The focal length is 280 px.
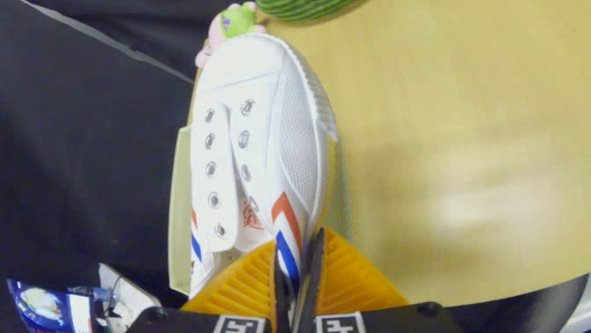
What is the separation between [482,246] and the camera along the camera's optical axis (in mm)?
289

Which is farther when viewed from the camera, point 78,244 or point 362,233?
point 78,244

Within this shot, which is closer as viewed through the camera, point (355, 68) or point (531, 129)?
point (531, 129)

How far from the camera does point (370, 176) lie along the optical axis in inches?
16.20

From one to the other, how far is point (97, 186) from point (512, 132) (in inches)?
46.78

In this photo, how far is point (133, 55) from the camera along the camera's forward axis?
0.91m

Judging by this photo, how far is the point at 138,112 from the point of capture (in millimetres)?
972

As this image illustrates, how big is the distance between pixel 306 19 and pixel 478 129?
17.01 inches

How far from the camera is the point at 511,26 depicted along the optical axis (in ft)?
0.93

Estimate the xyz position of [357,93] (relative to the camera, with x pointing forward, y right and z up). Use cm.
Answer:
(45.4, 10.5, 13.8)

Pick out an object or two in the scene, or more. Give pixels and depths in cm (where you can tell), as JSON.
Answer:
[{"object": "white canvas shoe", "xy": [255, 137]}, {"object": "wooden table", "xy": [493, 119], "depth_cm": 30.6}]

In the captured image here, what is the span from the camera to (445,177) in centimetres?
34.1

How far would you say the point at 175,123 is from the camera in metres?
1.10

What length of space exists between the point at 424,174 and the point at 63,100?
1.09m

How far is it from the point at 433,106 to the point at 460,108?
4.2cm

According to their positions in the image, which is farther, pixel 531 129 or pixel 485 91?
pixel 485 91

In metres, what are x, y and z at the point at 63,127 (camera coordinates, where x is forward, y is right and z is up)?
(0.742, -0.819, 0.112)

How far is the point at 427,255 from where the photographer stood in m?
0.33
